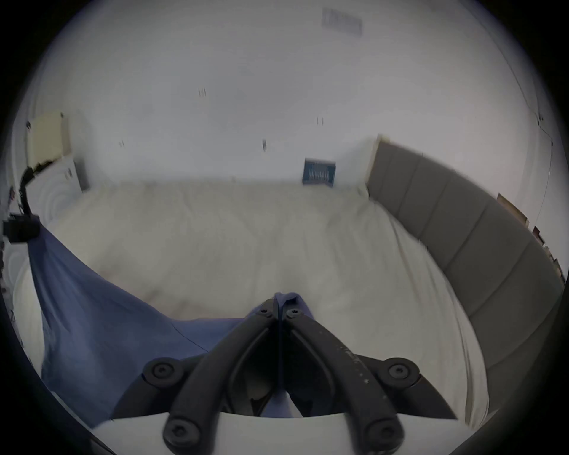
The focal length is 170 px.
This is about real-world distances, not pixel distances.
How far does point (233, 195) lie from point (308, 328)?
67.2 cm

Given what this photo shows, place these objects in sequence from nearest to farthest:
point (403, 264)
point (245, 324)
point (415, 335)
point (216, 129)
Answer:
point (245, 324) → point (415, 335) → point (403, 264) → point (216, 129)

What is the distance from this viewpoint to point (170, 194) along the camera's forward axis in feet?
2.13

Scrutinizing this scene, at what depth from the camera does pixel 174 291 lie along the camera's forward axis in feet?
0.96

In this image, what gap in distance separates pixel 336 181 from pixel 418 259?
2.140 feet

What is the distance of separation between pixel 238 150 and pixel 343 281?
78.7 centimetres

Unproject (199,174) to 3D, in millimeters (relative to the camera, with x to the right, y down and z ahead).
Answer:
(-490, -309, 854)

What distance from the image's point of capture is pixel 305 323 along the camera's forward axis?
0.08 m

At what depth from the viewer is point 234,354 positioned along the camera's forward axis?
0.05 metres

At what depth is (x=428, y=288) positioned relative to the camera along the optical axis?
306 millimetres

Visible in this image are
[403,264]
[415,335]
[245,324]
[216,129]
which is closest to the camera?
[245,324]

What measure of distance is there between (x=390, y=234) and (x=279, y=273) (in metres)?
0.41

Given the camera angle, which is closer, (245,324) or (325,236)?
(245,324)

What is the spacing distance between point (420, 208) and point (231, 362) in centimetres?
62.7

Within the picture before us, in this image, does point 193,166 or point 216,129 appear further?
point 193,166

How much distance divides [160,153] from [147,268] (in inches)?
31.21

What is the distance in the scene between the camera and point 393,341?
0.762ft

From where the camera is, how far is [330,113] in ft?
2.32

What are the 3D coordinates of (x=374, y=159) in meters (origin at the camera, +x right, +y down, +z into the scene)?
(0.468, -0.358, 0.749)

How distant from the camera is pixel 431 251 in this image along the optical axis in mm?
376

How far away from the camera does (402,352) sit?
0.21 metres

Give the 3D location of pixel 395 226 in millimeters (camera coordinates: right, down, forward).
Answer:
(404, -6, 529)

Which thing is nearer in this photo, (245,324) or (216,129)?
(245,324)
